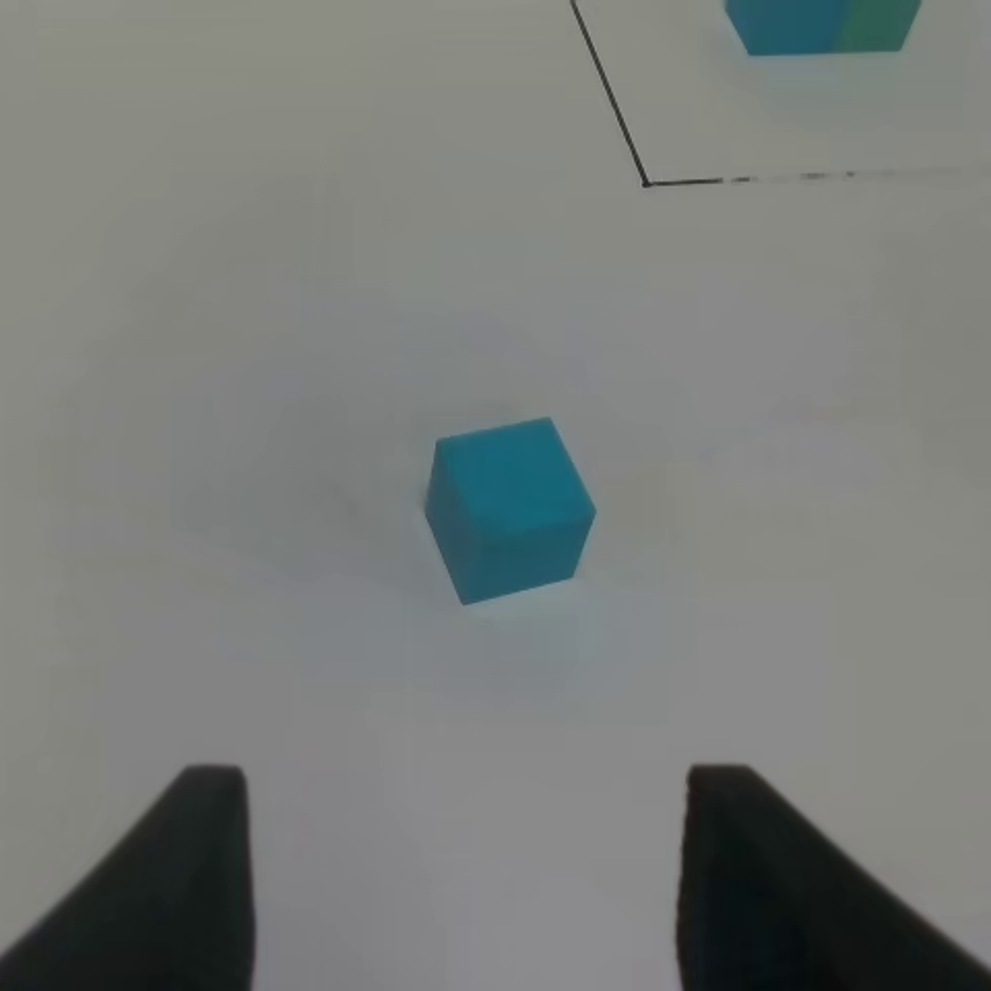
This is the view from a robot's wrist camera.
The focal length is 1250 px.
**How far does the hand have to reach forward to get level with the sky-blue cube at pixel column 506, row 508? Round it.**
about 10 in

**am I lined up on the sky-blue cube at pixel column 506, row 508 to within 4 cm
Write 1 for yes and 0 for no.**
0

